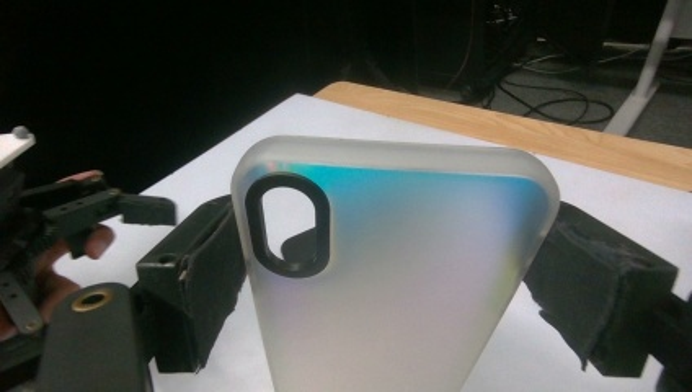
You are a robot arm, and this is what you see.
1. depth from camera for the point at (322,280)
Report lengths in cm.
~8.3 cm
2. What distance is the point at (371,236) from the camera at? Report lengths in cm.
~7.6 cm
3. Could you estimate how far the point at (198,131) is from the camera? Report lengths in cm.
~112.2 cm
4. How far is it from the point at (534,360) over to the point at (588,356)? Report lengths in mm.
~193 mm
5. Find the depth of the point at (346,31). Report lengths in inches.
~57.1 in
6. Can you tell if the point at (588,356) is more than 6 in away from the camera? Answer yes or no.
no
